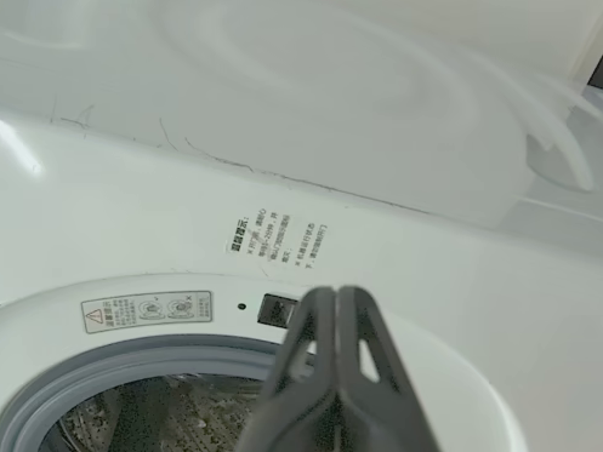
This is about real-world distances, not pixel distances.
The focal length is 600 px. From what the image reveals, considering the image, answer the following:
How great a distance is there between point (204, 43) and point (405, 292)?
0.252 meters

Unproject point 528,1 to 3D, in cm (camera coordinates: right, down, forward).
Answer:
(32.0, -31.6, 85.0)

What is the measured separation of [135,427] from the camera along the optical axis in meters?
0.727

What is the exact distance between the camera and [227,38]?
0.494 meters

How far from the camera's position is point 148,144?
0.302m

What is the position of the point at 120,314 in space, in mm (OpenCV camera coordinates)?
(-114, 56, 380)

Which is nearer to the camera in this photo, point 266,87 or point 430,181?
point 430,181

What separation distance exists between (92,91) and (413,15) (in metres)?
0.643

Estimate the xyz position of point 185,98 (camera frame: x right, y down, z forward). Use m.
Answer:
(-0.067, -0.074, 0.359)

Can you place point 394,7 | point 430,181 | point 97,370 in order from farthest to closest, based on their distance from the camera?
1. point 394,7
2. point 97,370
3. point 430,181

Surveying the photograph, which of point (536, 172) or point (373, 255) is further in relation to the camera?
point (536, 172)

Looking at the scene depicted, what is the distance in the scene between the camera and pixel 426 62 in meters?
0.639

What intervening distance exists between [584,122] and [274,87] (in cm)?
37.8

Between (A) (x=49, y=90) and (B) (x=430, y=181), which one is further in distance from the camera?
(B) (x=430, y=181)

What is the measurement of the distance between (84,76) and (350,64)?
0.841ft

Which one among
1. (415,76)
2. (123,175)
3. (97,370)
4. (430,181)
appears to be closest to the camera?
(123,175)

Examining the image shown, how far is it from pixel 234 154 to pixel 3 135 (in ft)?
0.363

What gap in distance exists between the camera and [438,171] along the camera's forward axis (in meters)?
0.375

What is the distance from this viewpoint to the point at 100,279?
0.341 meters

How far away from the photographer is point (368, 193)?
32.1cm

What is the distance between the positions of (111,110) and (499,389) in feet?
0.960

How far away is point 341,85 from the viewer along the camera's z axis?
0.474 meters

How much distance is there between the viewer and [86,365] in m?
0.404
